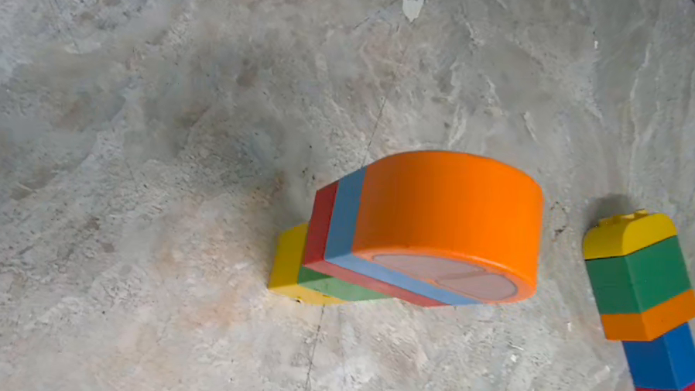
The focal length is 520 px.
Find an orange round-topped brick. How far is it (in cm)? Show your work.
Location: (451, 209)
Opposite edges: (360, 208), (540, 238)
Apparent size = √((540 − 360)² + (238 − 208)²) = 182 px
Real size ≈ 5.7 cm
Distance from the camera = focal length × real size / apparent size = 520 × 5.7 / 182 = 16.3 cm
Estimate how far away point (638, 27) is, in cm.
46.2
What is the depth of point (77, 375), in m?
0.245
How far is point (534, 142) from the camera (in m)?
0.389
